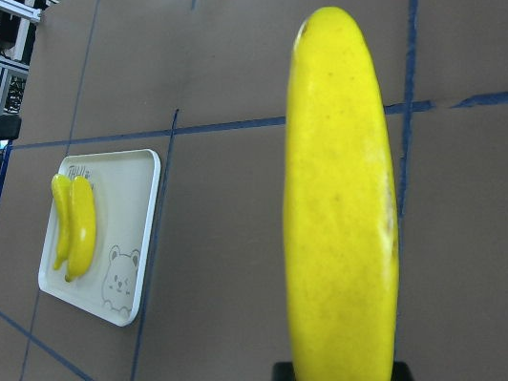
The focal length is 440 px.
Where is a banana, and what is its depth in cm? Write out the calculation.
Location: (340, 201)
Edges: (284, 196), (394, 192)
Size in the image = √((394 - 284)² + (196 - 192)²) = 110 px
True size ≈ 2.9 cm
Depth = focal length × true size / size in the image = 440 × 2.9 / 110 = 11.6 cm
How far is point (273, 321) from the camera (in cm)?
47.5
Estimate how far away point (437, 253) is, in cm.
37.2
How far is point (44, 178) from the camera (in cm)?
100.6
